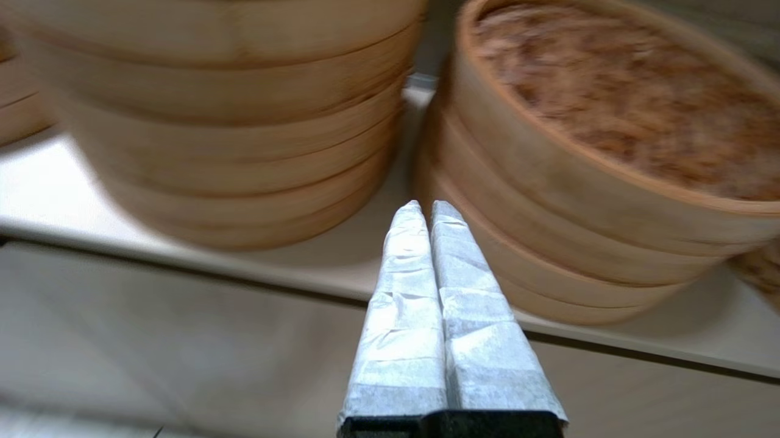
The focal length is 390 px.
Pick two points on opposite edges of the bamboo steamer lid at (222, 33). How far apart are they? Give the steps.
True span ≈ 17.2 cm
Endpoints: (28, 33), (395, 33)
Span in the image = 395 - 28 = 367 px
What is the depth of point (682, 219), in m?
0.224
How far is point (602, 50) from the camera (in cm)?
30.1
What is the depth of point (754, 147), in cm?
26.9
